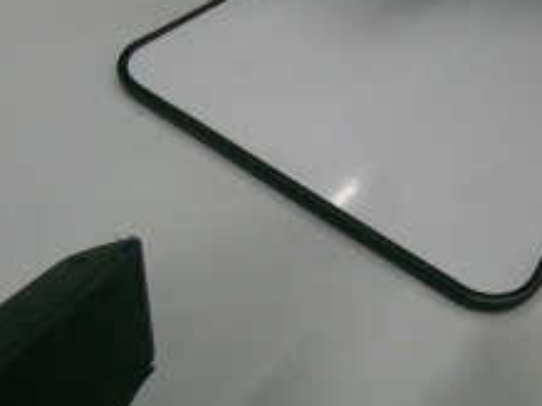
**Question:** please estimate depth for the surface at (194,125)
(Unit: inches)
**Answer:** ~7.2 in

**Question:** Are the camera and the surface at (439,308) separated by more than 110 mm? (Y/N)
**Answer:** Y

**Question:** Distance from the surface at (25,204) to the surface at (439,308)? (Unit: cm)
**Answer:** ~12.1 cm

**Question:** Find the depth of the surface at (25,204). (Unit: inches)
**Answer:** ~6.5 in

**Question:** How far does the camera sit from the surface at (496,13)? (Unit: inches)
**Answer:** ~9.2 in

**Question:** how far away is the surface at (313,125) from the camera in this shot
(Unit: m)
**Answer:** ~0.185 m

